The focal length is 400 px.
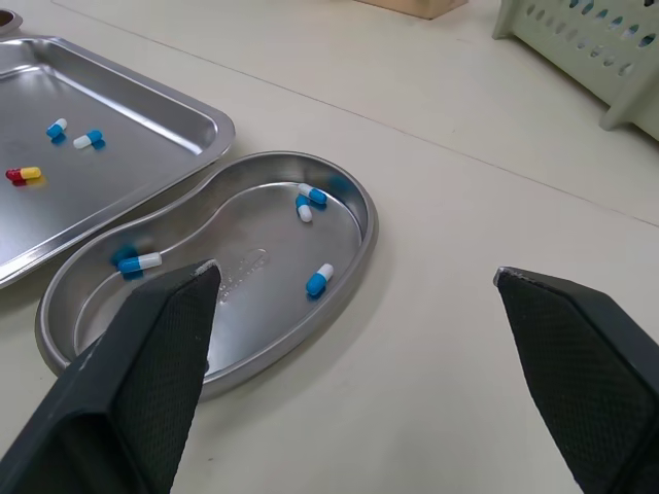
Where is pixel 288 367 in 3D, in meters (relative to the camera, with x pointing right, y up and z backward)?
(-0.019, -0.054, -0.181)

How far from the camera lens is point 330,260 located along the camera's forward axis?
227mm

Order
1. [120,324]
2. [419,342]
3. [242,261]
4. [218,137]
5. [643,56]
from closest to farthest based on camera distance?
[120,324] < [419,342] < [242,261] < [218,137] < [643,56]

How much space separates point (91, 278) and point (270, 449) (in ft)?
0.410

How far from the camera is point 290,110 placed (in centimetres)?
34.6

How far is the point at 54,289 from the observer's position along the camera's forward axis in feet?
0.588

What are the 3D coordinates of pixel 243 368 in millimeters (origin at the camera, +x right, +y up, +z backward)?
(-34, -48, -158)

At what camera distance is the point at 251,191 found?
26.3 centimetres

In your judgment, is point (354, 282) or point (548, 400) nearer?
point (548, 400)

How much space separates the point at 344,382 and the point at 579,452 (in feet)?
0.377

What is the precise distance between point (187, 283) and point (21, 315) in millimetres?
174

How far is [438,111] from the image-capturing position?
0.349 metres

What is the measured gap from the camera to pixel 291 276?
21.9 centimetres

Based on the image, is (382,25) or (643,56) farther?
(382,25)

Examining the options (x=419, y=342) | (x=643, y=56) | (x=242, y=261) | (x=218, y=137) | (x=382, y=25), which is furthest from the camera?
(x=382, y=25)

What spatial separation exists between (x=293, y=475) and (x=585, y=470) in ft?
0.359

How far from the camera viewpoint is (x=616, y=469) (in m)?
0.062

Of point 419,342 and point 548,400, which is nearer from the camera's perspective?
point 548,400

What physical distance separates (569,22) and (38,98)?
490mm

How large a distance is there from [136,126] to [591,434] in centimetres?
35.0

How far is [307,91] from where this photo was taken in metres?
0.370

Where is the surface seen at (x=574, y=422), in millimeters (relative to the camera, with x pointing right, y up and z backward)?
(44, -32, -72)

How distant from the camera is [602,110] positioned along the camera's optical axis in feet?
1.166
